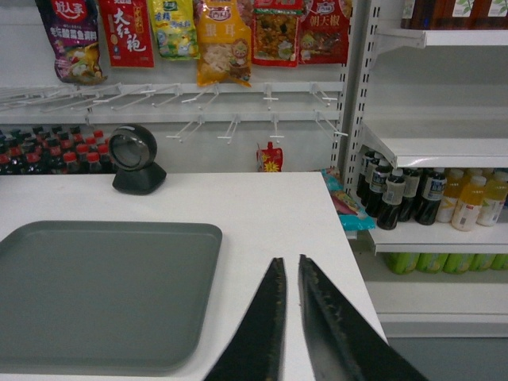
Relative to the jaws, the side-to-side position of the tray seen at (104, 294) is 8.6 inches left.
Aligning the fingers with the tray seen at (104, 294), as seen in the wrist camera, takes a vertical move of 10.0 inches down.
